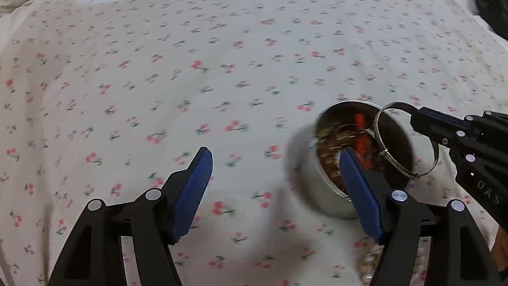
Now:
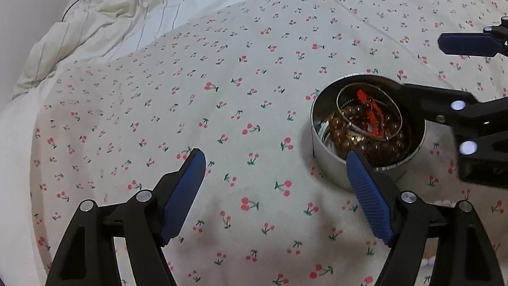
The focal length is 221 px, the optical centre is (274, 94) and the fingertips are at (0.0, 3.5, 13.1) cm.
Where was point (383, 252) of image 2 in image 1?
[350, 275]
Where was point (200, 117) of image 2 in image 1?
[181, 98]
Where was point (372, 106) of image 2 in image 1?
[366, 137]
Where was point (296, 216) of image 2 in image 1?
[271, 231]
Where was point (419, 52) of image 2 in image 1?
[414, 92]
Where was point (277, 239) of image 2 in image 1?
[248, 250]
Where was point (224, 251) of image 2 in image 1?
[187, 252]
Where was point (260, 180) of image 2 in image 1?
[238, 185]
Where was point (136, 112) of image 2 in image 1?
[109, 71]
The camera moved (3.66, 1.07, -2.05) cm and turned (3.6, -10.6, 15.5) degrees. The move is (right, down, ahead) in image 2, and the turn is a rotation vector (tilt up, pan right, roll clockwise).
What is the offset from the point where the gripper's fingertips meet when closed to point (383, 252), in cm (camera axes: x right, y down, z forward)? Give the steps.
Same point in image 1: (350, 275)
Lens distortion: too large to triangulate
Depth ~ 12.2 cm
Right of the camera ~ 8.4 cm
Down from the camera ~ 12.2 cm
Offset = (right, down, depth) - fingertips = (8.4, 12.2, 12.2) - (0.0, 3.5, 13.1) = (8.4, 8.7, -0.9) cm
Between the fingers? no
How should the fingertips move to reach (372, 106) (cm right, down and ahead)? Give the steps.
Same point in image 1: (366, 137)
Lens distortion: small
With the camera's turn undone = (366, 137) rotated by (-3.6, 10.6, -15.5) degrees = (431, 122)
Parallax in x = 431 - 372 = 59 px
Pixels from centre = 431 - 274 = 157 px
Depth = (focal length * move right - pixels from centre * move ahead) / parallax = (221 * 3.66 - 157 * (-2.05)) / 59 = (808.86 - (-321.85)) / 59 = 1130.71 / 59 = 19.2 cm
Right of the camera ~ 9.2 cm
Down from the camera ~ 1.1 cm
Offset = (right, down, depth) - fingertips = (9.2, 1.1, 19.2) - (0.0, 3.5, 13.1) = (9.2, -2.4, 6.1) cm
Between the fingers? no
